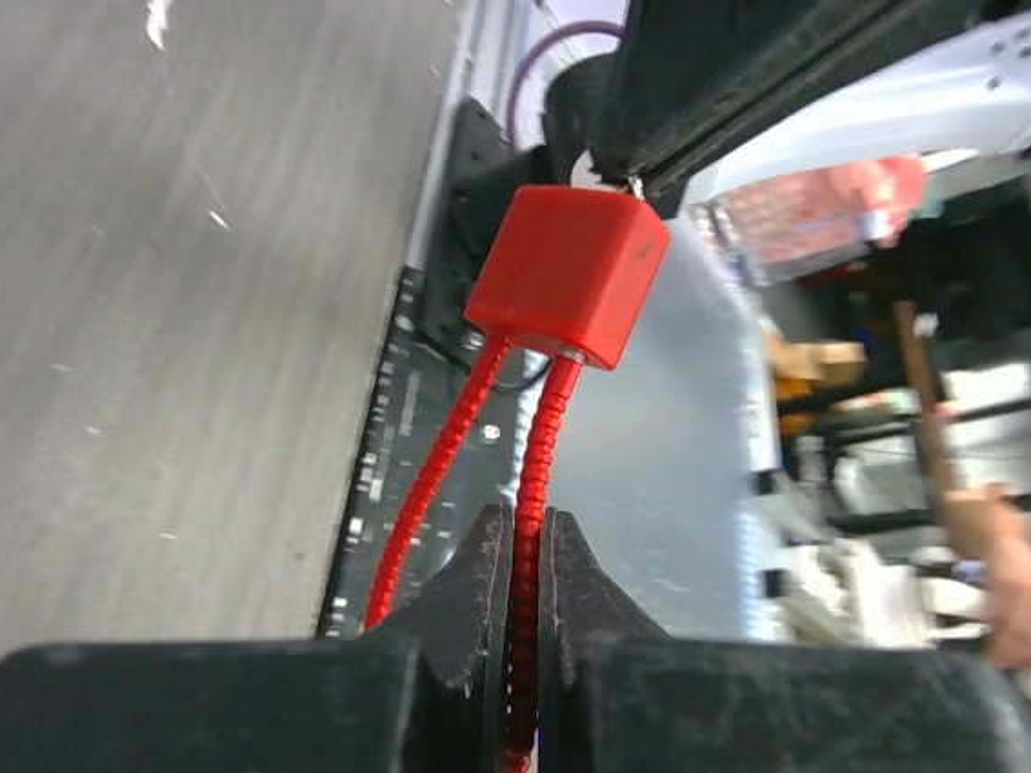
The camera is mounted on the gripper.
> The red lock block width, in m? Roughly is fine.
0.03
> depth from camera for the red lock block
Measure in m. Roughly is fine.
0.13
